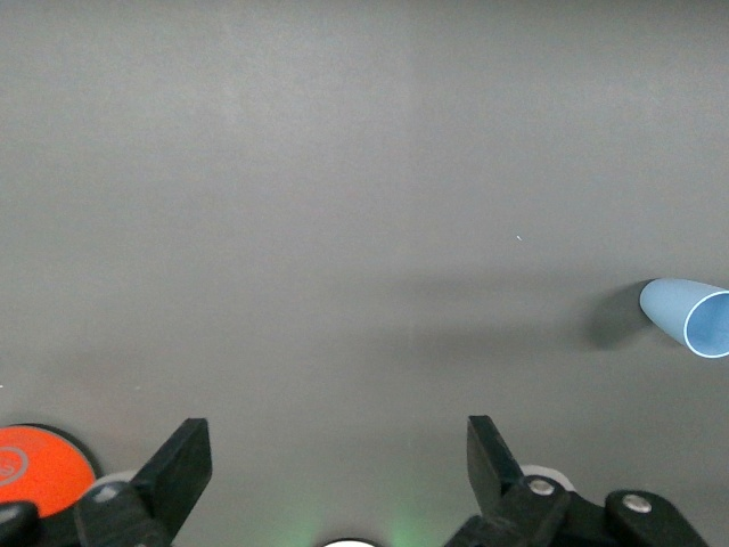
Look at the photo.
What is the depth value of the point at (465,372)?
60.1 cm
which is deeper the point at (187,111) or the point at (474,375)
the point at (474,375)
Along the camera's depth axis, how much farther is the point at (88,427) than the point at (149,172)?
8.2 cm
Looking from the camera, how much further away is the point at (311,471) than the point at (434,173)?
9.8 cm
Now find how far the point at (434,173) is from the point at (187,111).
30.1 cm
